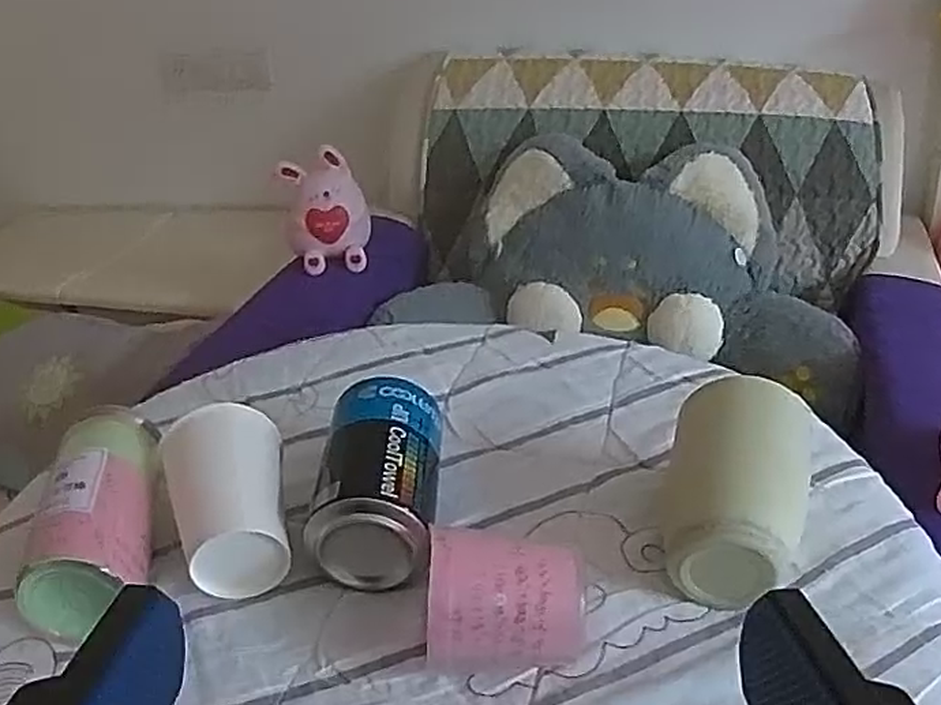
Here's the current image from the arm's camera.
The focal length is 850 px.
Operator: From the camera's view, would pushing the pink cup at [502, 591] on its right side make it slide toward the green cup at [735, 488]? Return JSON.
Robot: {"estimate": "no"}
Operator: Suppose an object were set at the exact midpoint of the green cup at [735, 488] and the pink cup at [502, 591]. Would it show up left of the green cup at [735, 488] in the image? Return JSON.
Robot: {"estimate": "yes"}
